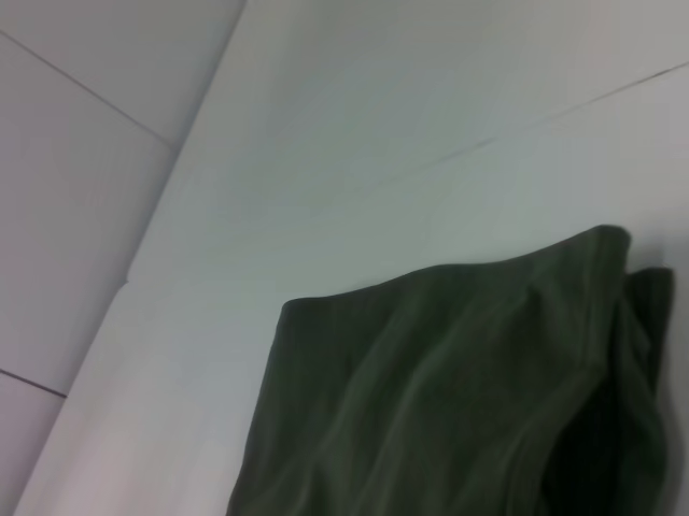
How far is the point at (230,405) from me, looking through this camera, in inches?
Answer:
From where the picture was taken, the point at (230,405) is about 20.0 inches away.
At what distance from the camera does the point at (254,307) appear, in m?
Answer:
The estimated depth of the point at (254,307) from the camera is 0.560 metres.
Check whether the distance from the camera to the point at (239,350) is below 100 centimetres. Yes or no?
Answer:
Yes
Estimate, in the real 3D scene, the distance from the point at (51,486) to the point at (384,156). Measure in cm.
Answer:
A string stretched from the point at (51,486) to the point at (384,156) would measure 51.4 centimetres.
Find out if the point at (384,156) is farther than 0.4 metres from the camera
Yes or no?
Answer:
Yes
